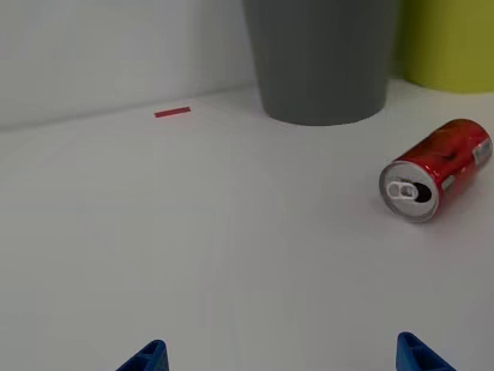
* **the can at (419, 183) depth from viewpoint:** 36 centimeters
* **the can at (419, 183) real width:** 5 centimeters
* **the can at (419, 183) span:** 11 centimeters
